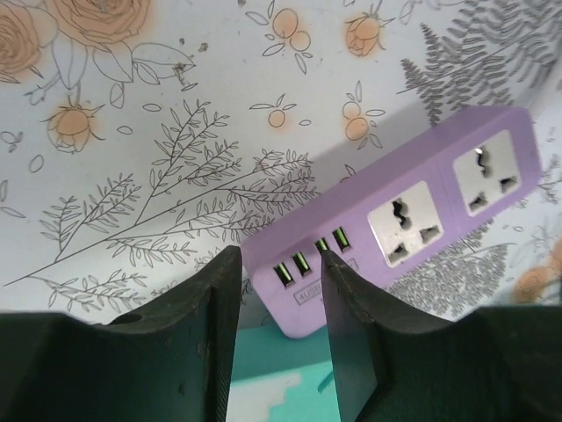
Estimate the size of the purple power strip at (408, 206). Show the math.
Real size ≈ 15.7 cm
Edge pixels: (260, 297), (533, 131)
Size in the image = sqrt((533 - 260)^2 + (297 - 131)^2) = 320 px
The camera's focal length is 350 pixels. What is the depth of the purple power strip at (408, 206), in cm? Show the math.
Distance = focal length * real size / size in the image = 350 * 15.7 / 320 = 17.2 cm
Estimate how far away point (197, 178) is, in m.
0.17
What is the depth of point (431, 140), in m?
0.17
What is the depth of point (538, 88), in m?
0.20
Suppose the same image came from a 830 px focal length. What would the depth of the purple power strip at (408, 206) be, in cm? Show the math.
Distance = focal length * real size / size in the image = 830 * 15.7 / 320 = 40.7 cm
